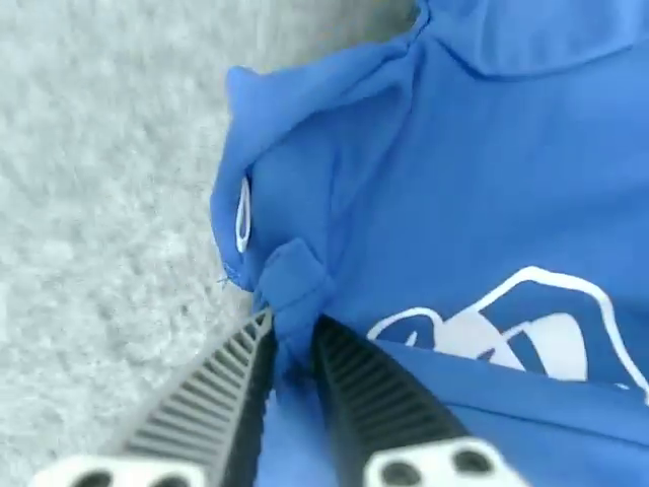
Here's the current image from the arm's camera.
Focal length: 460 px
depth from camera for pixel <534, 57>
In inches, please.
Approx. 6.5 in.
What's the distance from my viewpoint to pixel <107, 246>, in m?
Approx. 0.208 m.
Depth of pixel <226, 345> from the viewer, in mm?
Approx. 113 mm.
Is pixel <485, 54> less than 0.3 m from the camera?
Yes.
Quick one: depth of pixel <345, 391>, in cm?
Approx. 10.1 cm.
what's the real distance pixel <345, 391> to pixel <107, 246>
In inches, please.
Approx. 6.0 in.
